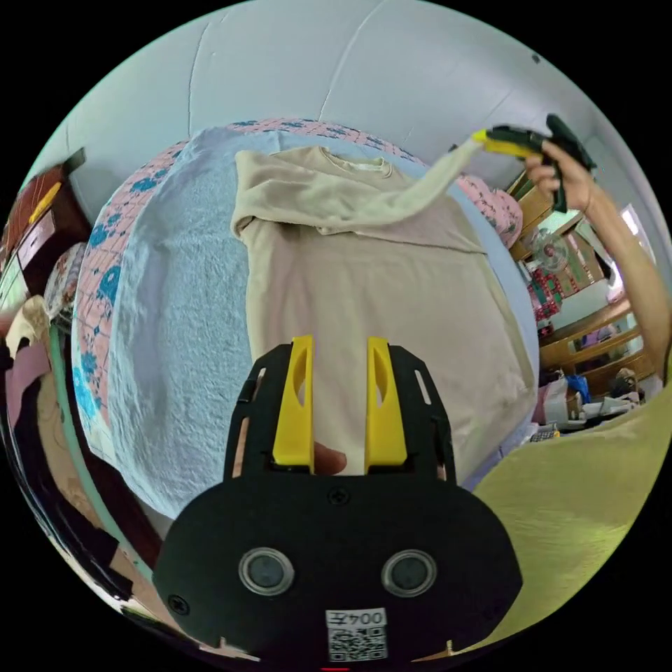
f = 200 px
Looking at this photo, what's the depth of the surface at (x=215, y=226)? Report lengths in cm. ~27.5 cm.
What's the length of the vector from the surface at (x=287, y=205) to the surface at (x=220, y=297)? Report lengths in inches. ~8.0 in.
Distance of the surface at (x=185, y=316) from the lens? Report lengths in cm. ~22.2 cm.
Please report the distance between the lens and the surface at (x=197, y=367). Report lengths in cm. ~21.2 cm.
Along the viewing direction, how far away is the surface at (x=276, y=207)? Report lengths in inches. ~11.0 in.
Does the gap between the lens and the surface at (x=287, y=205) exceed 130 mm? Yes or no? Yes.
